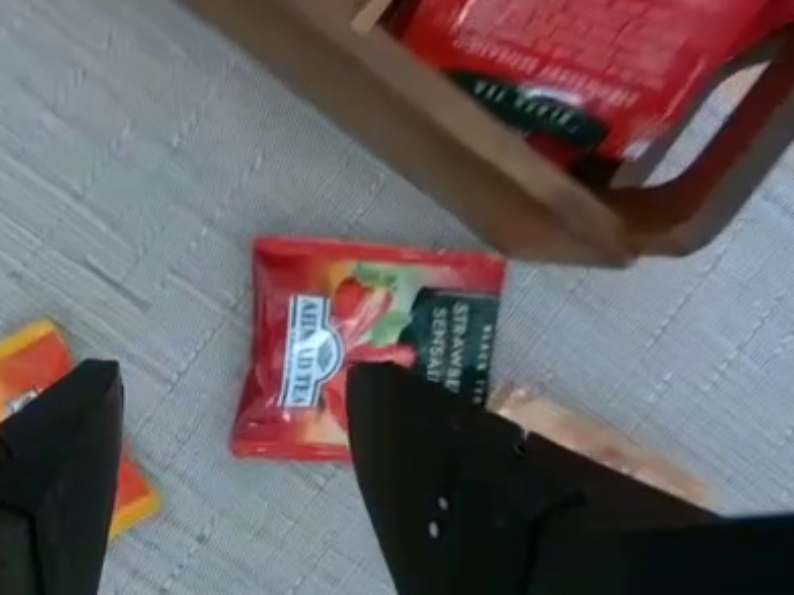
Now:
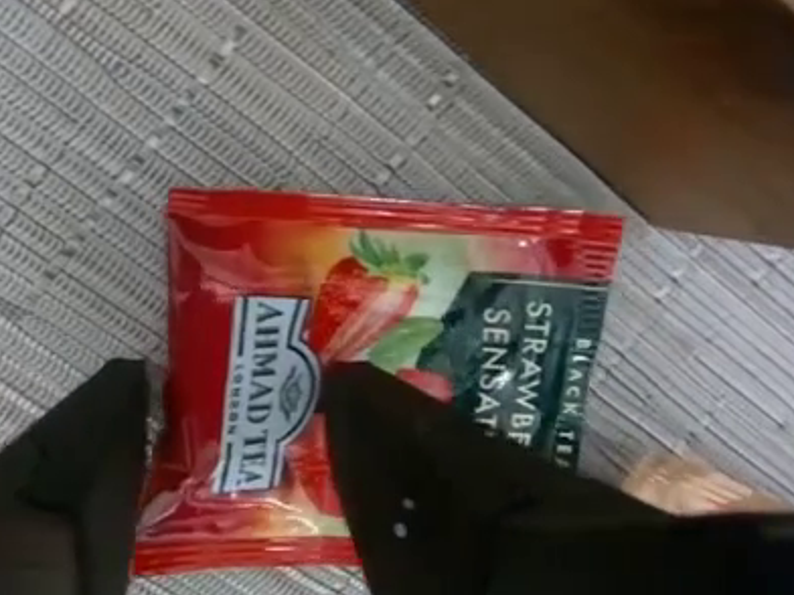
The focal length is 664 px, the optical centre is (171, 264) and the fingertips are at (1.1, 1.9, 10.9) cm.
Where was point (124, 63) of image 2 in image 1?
[203, 171]
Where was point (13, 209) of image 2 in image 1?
[144, 248]
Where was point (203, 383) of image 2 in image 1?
[272, 343]
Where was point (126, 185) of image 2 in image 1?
[205, 234]
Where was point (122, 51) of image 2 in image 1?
[202, 165]
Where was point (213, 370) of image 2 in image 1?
[278, 336]
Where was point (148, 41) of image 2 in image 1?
[216, 160]
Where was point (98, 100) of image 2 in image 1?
[190, 190]
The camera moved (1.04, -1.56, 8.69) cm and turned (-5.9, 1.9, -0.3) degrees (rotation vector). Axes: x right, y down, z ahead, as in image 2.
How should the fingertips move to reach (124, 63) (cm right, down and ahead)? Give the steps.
Match in image 1: (203, 171)
Lens distortion: small
Without the rotation = (203, 171) rotated by (5.9, -1.9, 0.3) degrees = (182, 100)
Shift in x = 182 - 124 = 58 px
Pixels from centre = 182 - 171 = 11 px
Depth = (focal length * move right - pixels from centre * move ahead) / shift = (664 * 1.04 - 11 * 8.69) / 58 = (690.56 - 95.59) / 58 = 594.97 / 58 = 10.3 cm
Right of the camera = (x - centre x) * depth / focal length = (124 - 171) * 10.3 / 664 = -0.7 cm
Down from the camera = (y - centre y) * depth / focal length = (63 - 264) * 10.3 / 664 = -3.1 cm
Offset = (right, down, depth) - fingertips = (-0.7, -3.1, 10.3) - (1.1, 1.9, 10.9) = (-1.8, -5.0, -0.6) cm
Between the fingers? no
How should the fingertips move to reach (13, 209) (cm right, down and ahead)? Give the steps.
Match in image 1: (144, 248)
Lens distortion: small
Without the rotation = (144, 248) rotated by (5.9, -1.9, 0.3) degrees = (122, 179)
Shift in x = 122 - 13 = 109 px
Pixels from centre = 122 - 171 = -49 px
Depth = (focal length * move right - pixels from centre * move ahead) / shift = (664 * 1.04 - (-49) * 8.69) / 109 = (690.56 - (-425.81)) / 109 = 1116.37 / 109 = 10.2 cm
Right of the camera = (x - centre x) * depth / focal length = (13 - 171) * 10.2 / 664 = -2.4 cm
Down from the camera = (y - centre y) * depth / focal length = (209 - 264) * 10.2 / 664 = -0.8 cm
Offset = (right, down, depth) - fingertips = (-2.4, -0.8, 10.2) - (1.1, 1.9, 10.9) = (-3.5, -2.7, -0.7) cm
Between the fingers? no
